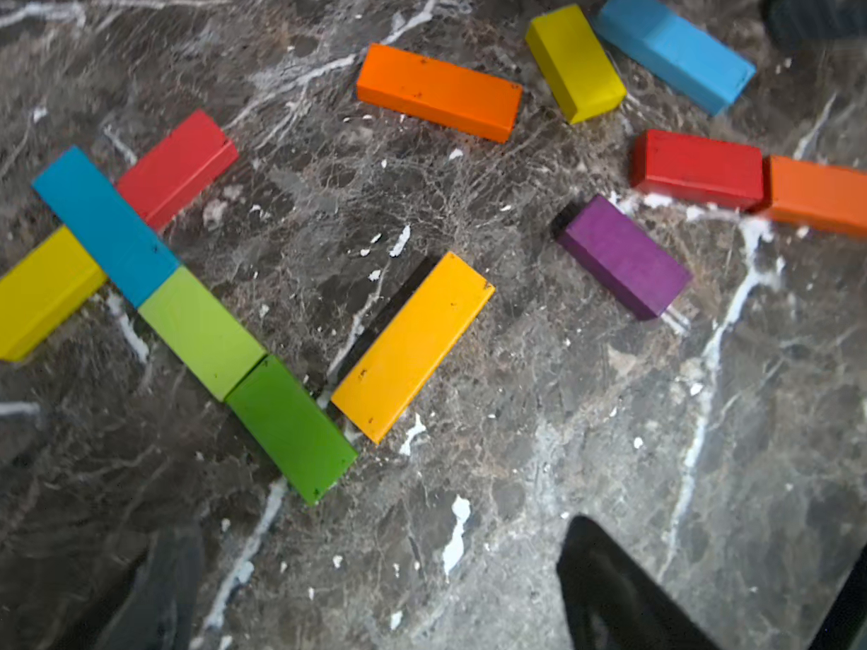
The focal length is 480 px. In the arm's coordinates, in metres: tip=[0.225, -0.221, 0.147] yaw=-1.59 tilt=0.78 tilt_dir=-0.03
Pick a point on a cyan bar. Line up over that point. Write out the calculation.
Cyan bar: pixel (100, 225)
Spot straight below the gripper: (369, 479)
Offset right in the picture ≈ -0.137 m
Offset up in the picture ≈ 0.114 m
Picture right, in the arm's axes = (cos(yaw), sin(yaw)) = (cos(-1.59), sin(-1.59)) = (-0.019, -1.000)
Picture up, in the arm's axes = (-sin(yaw), cos(yaw)) = (1.000, -0.019)
Move = offset right × picture right + offset up × picture up = -0.137 × (-0.019, -1.000) + 0.114 × (1.000, -0.019) = (0.117, 0.135) m
Goal = tip + move = (0.225, -0.221) + (0.117, 0.135) = (0.342, -0.086) m
Length of the move = √(0.117² + 0.135²) = 0.179 m
Lined up before the move (within 0.02 m)? 0.179 ≥ 0.02, so no
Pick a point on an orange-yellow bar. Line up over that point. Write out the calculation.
Orange-yellow bar: pixel (414, 346)
Spot straight below the gripper: (369, 479)
Offset right in the picture ≈ 0.021 m
Offset up in the picture ≈ 0.056 m
Picture right, in the arm's axes = (cos(yaw), sin(yaw)) = (cos(-1.59), sin(-1.59)) = (-0.019, -1.000)
Picture up, in the arm's axes = (-sin(yaw), cos(yaw)) = (1.000, -0.019)
Move = offset right × picture right + offset up × picture up = 0.021 × (-0.019, -1.000) + 0.056 × (1.000, -0.019) = (0.056, -0.022) m
Goal = tip + move = (0.225, -0.221) + (0.056, -0.022) = (0.281, -0.243) m
Length of the move = √(0.056² + (-0.022)²) = 0.060 m
Lined up before the move (within 0.02 m)? 0.060 ≥ 0.02, so no
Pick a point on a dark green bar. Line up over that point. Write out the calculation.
Dark green bar: pixel (292, 427)
Spot straight below the gripper: (369, 479)
Offset right in the picture ≈ -0.034 m
Offset up in the picture ≈ 0.022 m
Picture right, in the arm's axes = (cos(yaw), sin(yaw)) = (cos(-1.59), sin(-1.59)) = (-0.019, -1.000)
Picture up, in the arm's axes = (-sin(yaw), cos(yaw)) = (1.000, -0.019)
Move = offset right × picture right + offset up × picture up = -0.034 × (-0.019, -1.000) + 0.022 × (1.000, -0.019) = (0.023, 0.034) m
Goal = tip + move = (0.225, -0.221) + (0.023, 0.034) = (0.248, -0.187) m
Length of the move = √(0.023² + 0.034²) = 0.041 m
Lined up before the move (within 0.02 m)? 0.041 ≥ 0.02, so no
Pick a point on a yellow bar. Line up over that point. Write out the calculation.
Yellow bar: pixel (35, 291)
Spot straight below the gripper: (369, 479)
Offset right in the picture ≈ -0.165 m
Offset up in the picture ≈ 0.082 m
Picture right, in the arm's axes = (cos(yaw), sin(yaw)) = (cos(-1.59), sin(-1.59)) = (-0.019, -1.000)
Picture up, in the arm's axes = (-sin(yaw), cos(yaw)) = (1.000, -0.019)
Move = offset right × picture right + offset up × picture up = -0.165 × (-0.019, -1.000) + 0.082 × (1.000, -0.019) = (0.085, 0.163) m
Goal = tip + move = (0.225, -0.221) + (0.085, 0.163) = (0.310, -0.058) m
Length of the move = √(0.085² + 0.163²) = 0.184 m
Lined up before the move (within 0.02 m)? 0.184 ≥ 0.02, so no
